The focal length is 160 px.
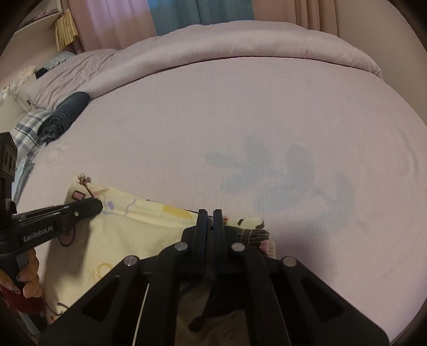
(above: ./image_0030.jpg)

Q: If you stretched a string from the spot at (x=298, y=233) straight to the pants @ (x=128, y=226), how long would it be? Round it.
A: Approximately 15 centimetres.
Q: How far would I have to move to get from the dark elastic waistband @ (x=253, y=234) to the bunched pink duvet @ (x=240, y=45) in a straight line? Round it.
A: Roughly 49 centimetres.
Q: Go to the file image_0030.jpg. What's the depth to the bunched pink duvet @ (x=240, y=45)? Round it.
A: I'd estimate 37 centimetres.
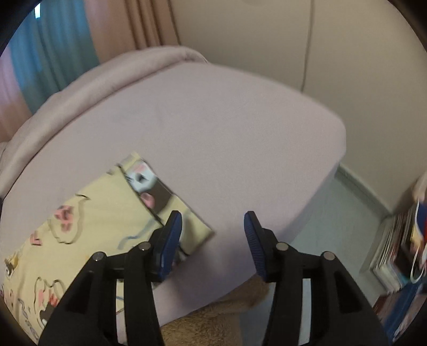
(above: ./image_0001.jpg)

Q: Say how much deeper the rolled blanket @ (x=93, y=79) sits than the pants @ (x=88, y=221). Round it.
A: It's 28 centimetres deeper.
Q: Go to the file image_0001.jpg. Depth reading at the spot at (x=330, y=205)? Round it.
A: About 63 centimetres.
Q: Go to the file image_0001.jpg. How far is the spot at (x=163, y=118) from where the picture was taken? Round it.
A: Around 27 centimetres.
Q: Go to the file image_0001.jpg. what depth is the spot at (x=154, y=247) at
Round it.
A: 8 centimetres or so.
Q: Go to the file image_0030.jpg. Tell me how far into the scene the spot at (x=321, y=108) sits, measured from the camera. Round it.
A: Somewhere near 19 centimetres.
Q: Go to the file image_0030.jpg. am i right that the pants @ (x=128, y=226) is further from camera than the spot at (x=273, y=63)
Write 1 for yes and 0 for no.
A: 0
